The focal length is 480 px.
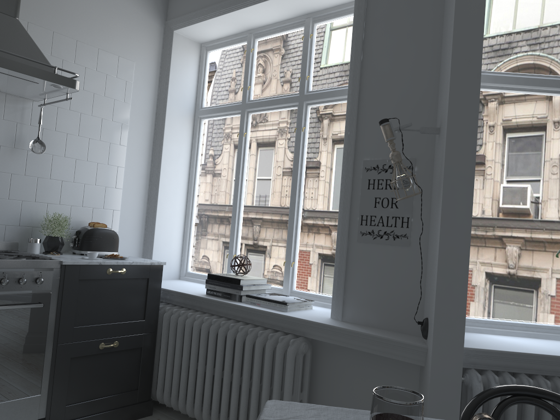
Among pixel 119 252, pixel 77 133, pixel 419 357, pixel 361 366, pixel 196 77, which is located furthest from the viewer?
pixel 196 77

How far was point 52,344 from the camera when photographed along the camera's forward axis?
2.75 m

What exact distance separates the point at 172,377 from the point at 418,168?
2173 millimetres

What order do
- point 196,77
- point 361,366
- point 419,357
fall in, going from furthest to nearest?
point 196,77 → point 361,366 → point 419,357

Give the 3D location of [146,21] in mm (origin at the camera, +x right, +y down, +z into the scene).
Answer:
(-1062, -1507, 3868)

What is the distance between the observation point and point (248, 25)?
3.74m

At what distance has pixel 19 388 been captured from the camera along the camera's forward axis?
262 centimetres

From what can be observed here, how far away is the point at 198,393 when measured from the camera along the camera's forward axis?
9.95ft

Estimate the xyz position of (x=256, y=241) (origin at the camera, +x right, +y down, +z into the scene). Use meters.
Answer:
(-0.18, 0.24, 3.64)

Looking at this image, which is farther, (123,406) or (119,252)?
(119,252)

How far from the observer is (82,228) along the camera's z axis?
3.37 metres

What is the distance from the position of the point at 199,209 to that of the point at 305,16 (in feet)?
5.70

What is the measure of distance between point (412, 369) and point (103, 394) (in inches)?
74.2

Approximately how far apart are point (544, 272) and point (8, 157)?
3315 millimetres

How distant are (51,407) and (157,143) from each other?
81.3 inches

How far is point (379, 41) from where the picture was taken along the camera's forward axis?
2715 mm

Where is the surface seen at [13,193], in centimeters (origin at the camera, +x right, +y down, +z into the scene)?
(-172, -11, 314)

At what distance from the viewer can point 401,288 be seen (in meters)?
2.50

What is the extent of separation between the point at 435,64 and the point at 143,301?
7.51ft

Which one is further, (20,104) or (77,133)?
(77,133)

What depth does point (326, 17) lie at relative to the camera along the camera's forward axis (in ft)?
11.1

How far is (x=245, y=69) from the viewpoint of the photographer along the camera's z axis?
12.5 feet

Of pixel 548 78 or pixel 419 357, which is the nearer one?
pixel 419 357
